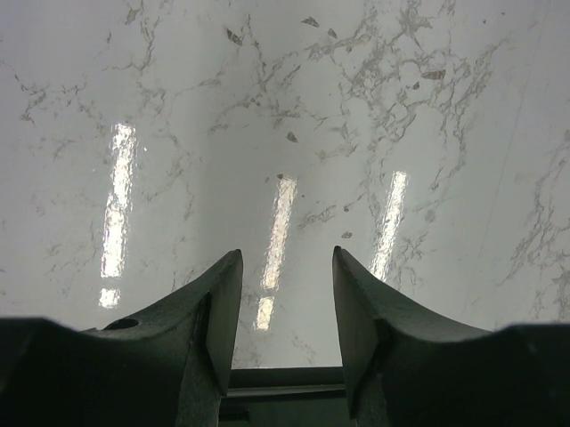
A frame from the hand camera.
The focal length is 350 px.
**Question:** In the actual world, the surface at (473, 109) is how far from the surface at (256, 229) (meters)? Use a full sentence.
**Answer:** The straight-line distance between the surface at (473, 109) and the surface at (256, 229) is 0.242 m.

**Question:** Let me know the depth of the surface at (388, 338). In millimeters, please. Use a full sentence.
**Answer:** The surface at (388, 338) has a depth from the camera of 68 mm.

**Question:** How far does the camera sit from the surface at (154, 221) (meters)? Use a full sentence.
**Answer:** The distance between the lens and the surface at (154, 221) is 0.273 m.

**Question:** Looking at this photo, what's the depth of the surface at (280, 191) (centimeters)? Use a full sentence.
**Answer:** Measured from the camera, the surface at (280, 191) is 29.9 cm away.

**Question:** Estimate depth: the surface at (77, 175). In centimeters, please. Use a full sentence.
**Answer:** The distance between the lens and the surface at (77, 175) is 25.0 cm.

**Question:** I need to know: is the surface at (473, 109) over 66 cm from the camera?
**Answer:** no

